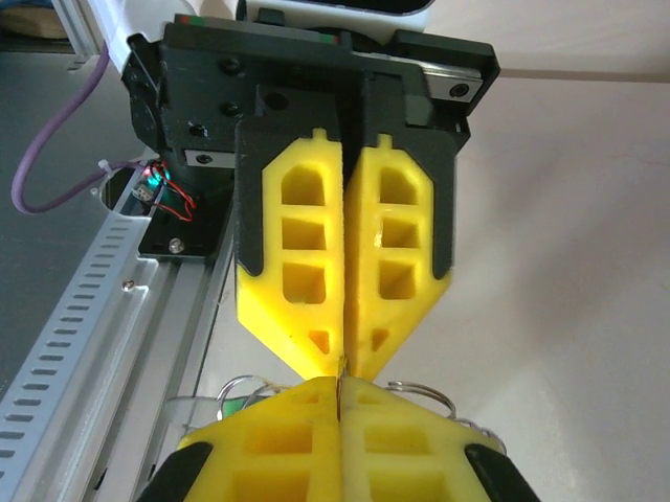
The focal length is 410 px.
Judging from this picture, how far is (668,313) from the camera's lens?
0.330 meters

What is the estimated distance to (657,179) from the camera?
0.439 meters

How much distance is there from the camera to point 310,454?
62 mm

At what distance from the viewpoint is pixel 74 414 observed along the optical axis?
274mm

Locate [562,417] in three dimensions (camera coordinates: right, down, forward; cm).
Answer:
(15.5, 11.3, 27.5)

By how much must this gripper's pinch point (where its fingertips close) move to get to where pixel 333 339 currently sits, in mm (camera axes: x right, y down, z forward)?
(-1, -13, 4)

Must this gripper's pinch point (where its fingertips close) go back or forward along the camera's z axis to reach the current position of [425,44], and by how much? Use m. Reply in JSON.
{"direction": "forward", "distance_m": 0.032}

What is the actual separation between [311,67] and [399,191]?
0.041 m

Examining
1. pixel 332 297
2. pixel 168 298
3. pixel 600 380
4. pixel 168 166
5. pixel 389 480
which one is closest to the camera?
pixel 389 480

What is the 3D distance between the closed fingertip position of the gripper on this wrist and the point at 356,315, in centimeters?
2.0

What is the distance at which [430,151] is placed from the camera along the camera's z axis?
0.110 metres

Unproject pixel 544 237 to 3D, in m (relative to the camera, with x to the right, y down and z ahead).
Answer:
(0.198, -0.012, 0.382)

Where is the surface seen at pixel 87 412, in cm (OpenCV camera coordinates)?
(-16.6, 10.9, 27.5)

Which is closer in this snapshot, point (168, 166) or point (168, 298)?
point (168, 298)

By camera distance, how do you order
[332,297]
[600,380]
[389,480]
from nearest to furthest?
[389,480] < [332,297] < [600,380]

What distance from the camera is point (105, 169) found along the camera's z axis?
431 mm

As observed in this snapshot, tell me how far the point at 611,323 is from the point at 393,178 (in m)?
0.306

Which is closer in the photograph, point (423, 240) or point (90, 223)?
point (423, 240)

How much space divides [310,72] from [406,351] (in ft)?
0.785

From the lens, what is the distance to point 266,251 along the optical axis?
0.316 ft

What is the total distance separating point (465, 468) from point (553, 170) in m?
0.464

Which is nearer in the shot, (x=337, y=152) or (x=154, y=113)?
(x=337, y=152)

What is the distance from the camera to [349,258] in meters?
0.108

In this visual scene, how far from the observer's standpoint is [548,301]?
0.336 m

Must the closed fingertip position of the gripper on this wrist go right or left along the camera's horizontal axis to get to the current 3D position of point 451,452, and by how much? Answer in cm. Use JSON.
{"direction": "right", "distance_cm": 1.7}

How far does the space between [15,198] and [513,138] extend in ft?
1.635

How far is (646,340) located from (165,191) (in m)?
0.427
